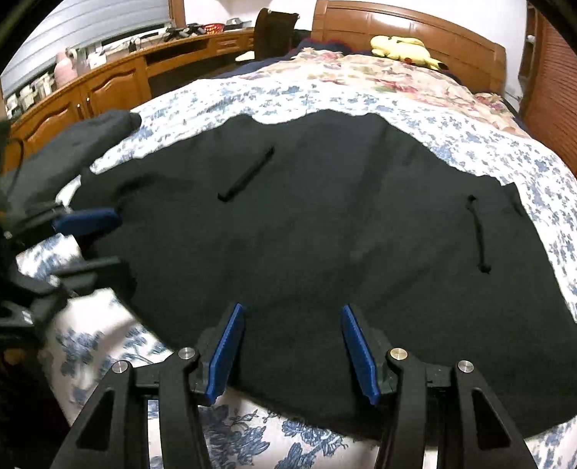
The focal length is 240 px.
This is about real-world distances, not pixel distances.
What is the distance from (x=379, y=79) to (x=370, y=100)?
17.31 inches

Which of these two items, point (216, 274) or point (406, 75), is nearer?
point (216, 274)

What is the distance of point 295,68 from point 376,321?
3.498 feet

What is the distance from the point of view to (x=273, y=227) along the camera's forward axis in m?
0.18

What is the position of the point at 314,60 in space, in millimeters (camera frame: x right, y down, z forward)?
(125, -929, 1009)

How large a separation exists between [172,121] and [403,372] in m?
0.59

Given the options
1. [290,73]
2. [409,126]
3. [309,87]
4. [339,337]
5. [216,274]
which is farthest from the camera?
[290,73]

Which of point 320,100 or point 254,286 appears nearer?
point 254,286

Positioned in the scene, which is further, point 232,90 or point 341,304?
point 232,90

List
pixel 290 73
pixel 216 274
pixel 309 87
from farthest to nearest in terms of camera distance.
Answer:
pixel 290 73, pixel 309 87, pixel 216 274

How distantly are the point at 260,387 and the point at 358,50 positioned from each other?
1.68 meters

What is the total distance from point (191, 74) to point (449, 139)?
1.44 metres

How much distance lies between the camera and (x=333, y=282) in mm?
149

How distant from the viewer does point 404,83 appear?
0.80 m

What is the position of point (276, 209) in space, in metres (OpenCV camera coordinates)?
(-0.010, -0.021, 0.199)

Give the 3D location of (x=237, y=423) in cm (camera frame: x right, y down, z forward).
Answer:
(-3.1, 10.9, 10.4)

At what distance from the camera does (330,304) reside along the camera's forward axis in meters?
0.14

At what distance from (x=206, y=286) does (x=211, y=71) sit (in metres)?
1.64

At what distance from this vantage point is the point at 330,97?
1.723 feet

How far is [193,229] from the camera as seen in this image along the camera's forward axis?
188 millimetres

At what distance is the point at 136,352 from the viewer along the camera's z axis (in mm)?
133

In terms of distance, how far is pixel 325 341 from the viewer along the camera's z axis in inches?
4.79

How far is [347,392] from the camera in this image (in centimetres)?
10.0
